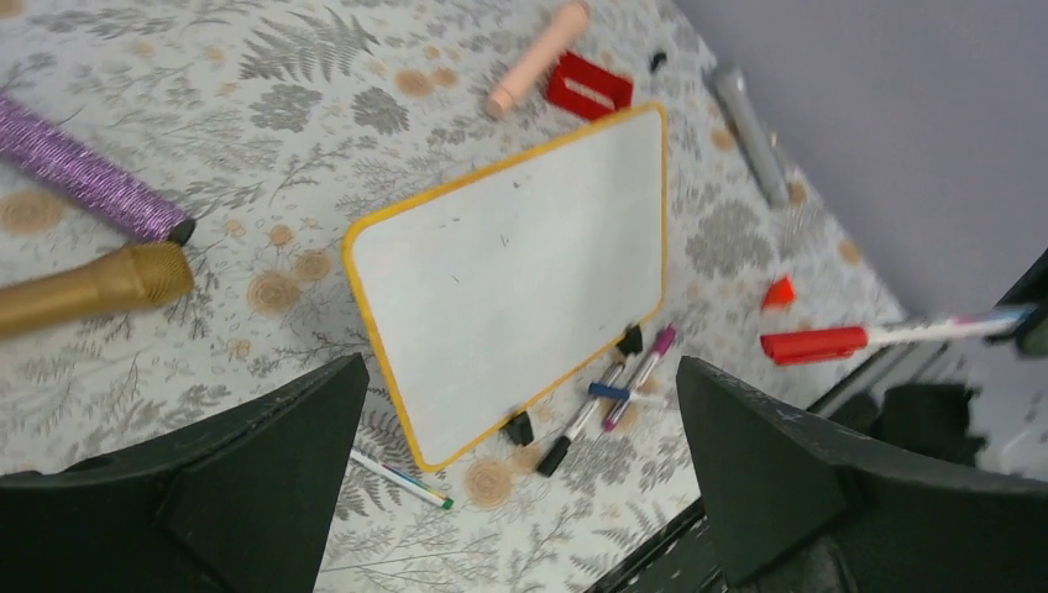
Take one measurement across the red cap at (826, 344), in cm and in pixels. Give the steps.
Actual size ≈ 4.2 cm
Edge pixels: (764, 351), (867, 340)
Apparent size = √((867 - 764)² + (351 - 340)²) = 104 px
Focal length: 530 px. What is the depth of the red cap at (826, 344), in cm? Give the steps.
Depth = focal length · actual size / apparent size = 530 · 4.2 / 104 = 21.4 cm
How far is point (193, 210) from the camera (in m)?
0.443
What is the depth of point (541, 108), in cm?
64.1
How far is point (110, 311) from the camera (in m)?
0.374
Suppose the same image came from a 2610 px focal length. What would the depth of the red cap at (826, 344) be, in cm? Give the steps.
Depth = focal length · actual size / apparent size = 2610 · 4.2 / 104 = 105.4 cm
